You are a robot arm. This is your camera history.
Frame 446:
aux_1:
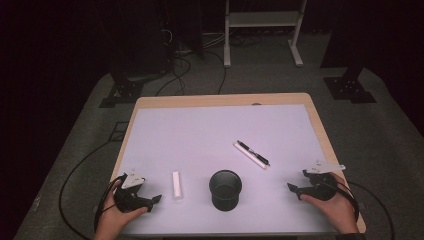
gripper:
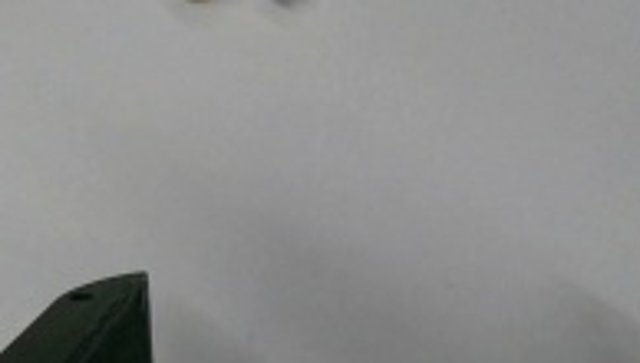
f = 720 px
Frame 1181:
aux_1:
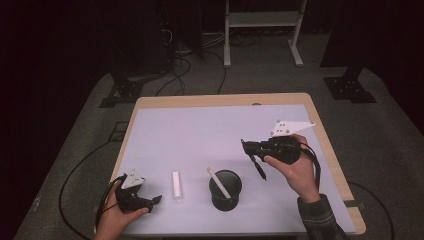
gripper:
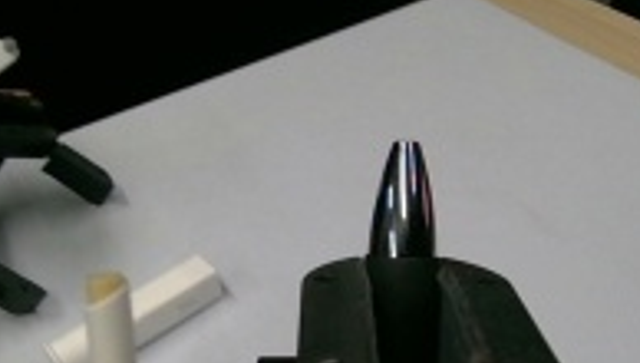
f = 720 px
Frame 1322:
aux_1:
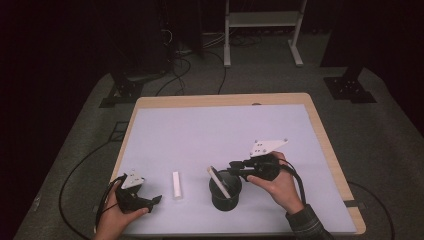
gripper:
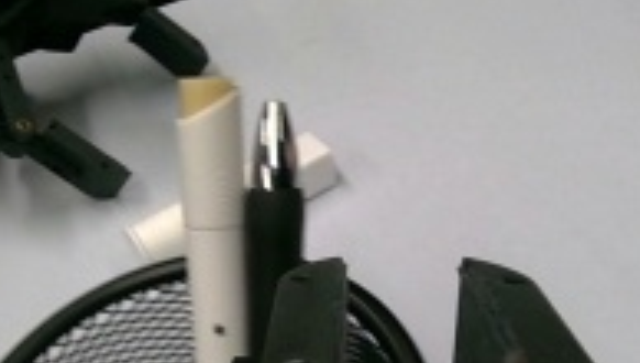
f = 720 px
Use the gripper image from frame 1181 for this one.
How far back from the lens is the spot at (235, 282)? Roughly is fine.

38 cm

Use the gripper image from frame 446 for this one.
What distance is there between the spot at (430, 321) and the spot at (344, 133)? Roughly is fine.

4 cm

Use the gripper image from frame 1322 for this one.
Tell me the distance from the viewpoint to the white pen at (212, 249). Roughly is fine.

14 cm

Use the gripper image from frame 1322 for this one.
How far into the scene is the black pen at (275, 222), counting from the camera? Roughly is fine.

13 cm

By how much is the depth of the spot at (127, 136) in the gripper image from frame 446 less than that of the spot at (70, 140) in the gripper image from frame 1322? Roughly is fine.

16 cm

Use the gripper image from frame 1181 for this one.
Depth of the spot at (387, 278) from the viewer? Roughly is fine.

10 cm

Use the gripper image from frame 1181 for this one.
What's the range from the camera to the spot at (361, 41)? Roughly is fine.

57 cm

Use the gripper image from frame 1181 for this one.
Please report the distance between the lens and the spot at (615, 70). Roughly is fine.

50 cm

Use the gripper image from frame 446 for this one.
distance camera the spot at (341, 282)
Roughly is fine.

13 cm

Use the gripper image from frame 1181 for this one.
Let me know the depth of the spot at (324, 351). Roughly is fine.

8 cm

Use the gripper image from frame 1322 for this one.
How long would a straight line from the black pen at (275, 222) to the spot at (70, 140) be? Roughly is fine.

21 cm

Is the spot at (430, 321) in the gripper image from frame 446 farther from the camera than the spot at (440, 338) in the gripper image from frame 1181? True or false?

true

